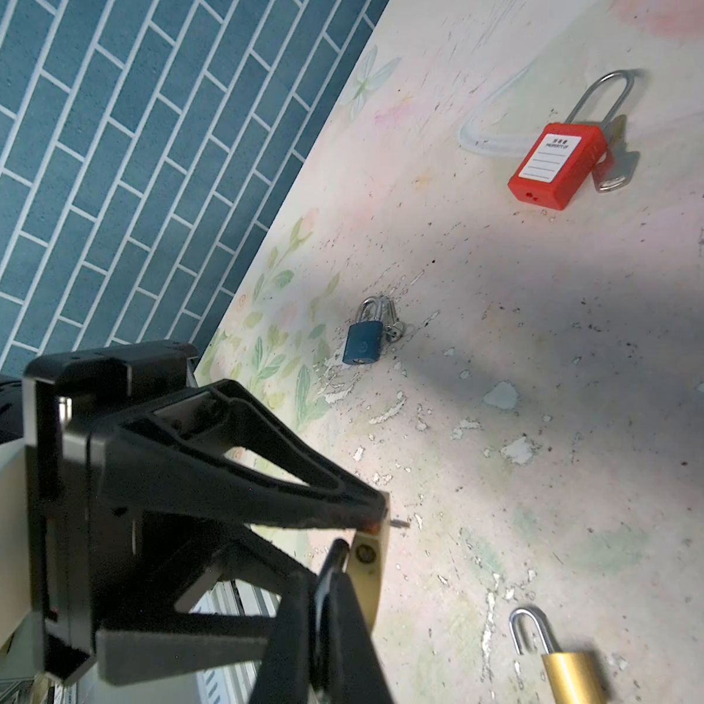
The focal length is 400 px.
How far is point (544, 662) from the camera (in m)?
0.20
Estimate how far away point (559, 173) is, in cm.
25.8
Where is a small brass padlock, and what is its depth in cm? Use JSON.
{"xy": [568, 680], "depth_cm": 18.4}
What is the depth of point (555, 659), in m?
0.19
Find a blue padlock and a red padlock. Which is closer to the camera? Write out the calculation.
Blue padlock: pixel (376, 328), depth ≈ 35.5 cm
Red padlock: pixel (572, 148), depth ≈ 25.7 cm
Comparison: 25.7 < 35.5
Closer to the camera: red padlock
